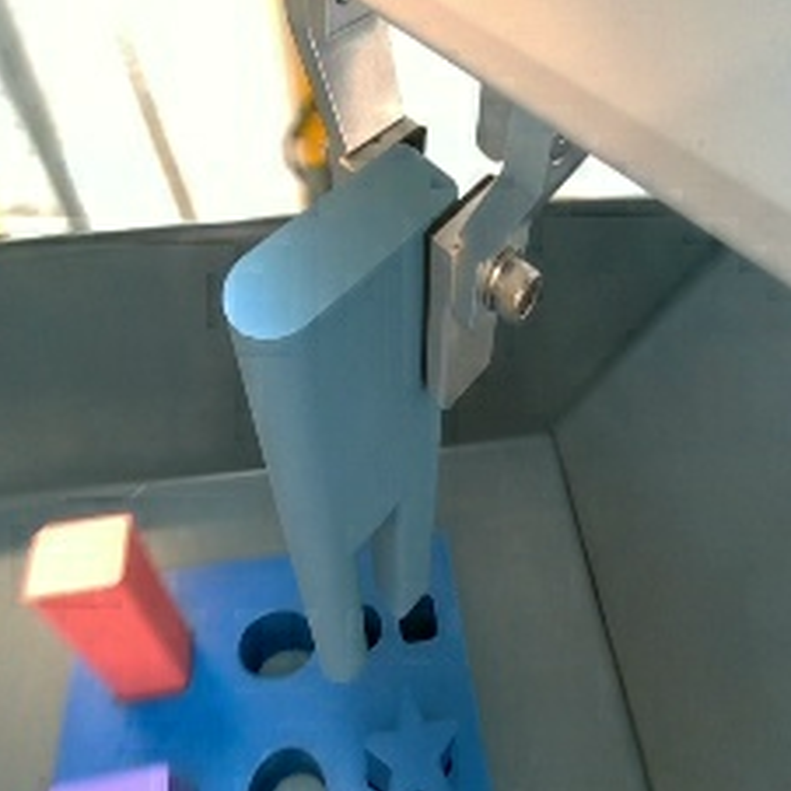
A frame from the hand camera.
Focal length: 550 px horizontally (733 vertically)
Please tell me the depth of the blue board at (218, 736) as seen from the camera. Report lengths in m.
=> Depth: 0.296 m.
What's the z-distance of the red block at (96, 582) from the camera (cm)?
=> It's about 22.8 cm away.
